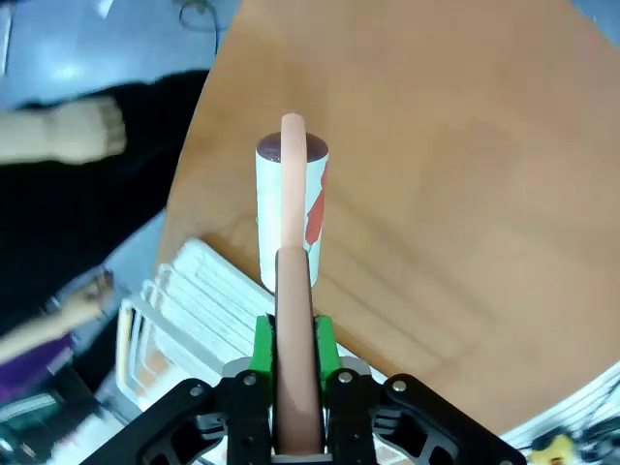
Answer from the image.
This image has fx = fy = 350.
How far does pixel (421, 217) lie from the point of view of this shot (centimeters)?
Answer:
Its depth is about 33.1 centimetres.
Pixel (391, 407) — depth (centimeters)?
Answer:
The camera is 9.7 centimetres from pixel (391, 407).
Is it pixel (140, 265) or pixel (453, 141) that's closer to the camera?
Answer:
Pixel (453, 141) is closer.
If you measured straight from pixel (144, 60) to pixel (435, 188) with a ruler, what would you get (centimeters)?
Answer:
Roughly 142.9 centimetres.
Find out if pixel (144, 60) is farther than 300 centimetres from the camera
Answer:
nope
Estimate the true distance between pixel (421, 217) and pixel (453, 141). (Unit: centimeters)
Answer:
Straight line: 8.2 centimetres.
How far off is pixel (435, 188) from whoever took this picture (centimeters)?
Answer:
Estimated at 31.2 centimetres.
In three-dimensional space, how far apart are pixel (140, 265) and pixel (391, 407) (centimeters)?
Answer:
I'd say 185.6 centimetres.
